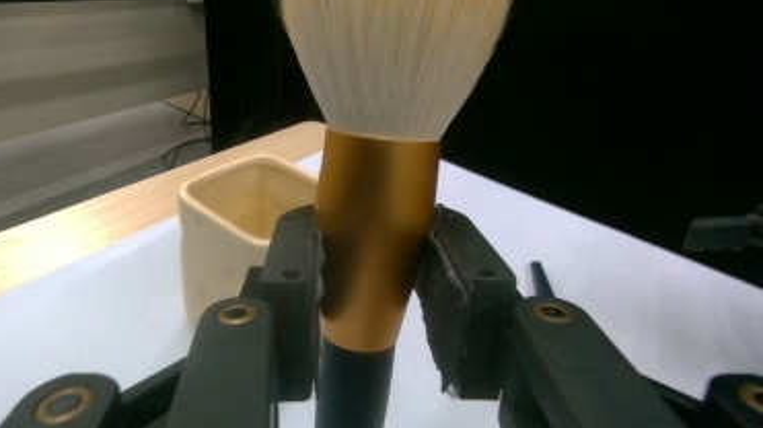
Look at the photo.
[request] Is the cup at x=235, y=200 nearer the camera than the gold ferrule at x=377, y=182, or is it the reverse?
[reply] The gold ferrule.
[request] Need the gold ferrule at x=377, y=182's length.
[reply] ~4.4 centimeters.
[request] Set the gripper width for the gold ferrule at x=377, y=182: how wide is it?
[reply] ~1.9 centimeters.
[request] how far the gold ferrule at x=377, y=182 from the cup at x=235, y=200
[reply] ~23.0 centimeters.
